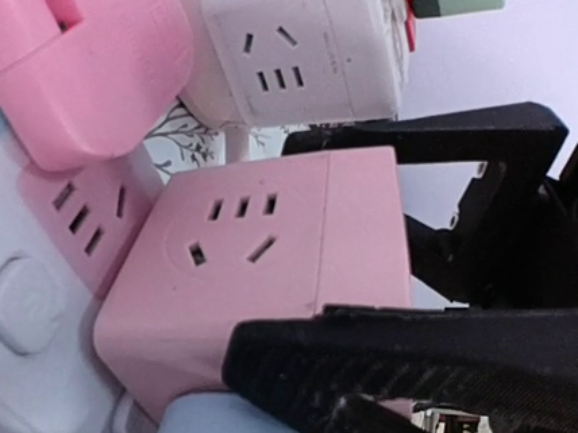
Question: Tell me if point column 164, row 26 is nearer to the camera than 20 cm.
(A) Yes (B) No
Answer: A

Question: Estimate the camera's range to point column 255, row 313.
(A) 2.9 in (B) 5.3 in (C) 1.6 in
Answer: A

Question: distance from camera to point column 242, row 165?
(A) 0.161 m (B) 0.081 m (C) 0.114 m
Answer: C

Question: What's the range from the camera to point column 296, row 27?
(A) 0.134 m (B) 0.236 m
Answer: A

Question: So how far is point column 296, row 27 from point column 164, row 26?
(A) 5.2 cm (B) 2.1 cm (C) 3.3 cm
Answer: A

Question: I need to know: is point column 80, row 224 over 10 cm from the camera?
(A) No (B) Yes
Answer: A

